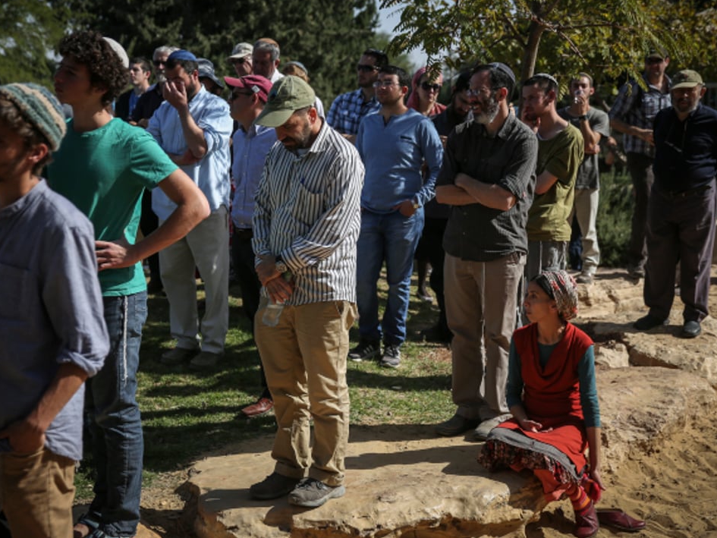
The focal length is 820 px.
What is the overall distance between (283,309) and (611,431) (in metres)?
2.56

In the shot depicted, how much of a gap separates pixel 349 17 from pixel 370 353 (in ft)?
87.4

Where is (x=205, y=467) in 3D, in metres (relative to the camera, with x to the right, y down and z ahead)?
(-0.85, 1.10, 4.54)

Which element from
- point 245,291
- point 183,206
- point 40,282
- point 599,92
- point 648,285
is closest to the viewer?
point 40,282

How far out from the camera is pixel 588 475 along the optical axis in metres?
4.48

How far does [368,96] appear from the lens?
793cm

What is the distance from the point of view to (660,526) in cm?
465

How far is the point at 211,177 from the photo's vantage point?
251 inches

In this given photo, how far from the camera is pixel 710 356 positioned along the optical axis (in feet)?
22.1

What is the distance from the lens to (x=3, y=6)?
2179cm

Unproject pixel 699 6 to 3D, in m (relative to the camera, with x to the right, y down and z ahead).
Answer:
(7.12, -5.49, 17.12)

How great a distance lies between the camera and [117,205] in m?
3.32

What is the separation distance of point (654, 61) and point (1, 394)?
8.45m

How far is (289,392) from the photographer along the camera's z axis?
3.97 metres

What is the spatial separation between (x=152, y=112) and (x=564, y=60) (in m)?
4.19

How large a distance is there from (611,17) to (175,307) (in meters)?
4.31

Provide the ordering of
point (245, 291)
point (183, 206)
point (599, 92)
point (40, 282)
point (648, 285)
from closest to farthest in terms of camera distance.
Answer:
point (40, 282)
point (183, 206)
point (245, 291)
point (648, 285)
point (599, 92)

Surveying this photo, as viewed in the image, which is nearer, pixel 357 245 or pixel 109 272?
pixel 109 272

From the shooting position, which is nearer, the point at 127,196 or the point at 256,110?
the point at 127,196

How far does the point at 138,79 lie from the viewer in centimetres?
845

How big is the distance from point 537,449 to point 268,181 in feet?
6.43

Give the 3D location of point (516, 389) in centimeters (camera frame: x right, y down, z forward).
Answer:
(89, 68, 466)

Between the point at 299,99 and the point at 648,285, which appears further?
the point at 648,285
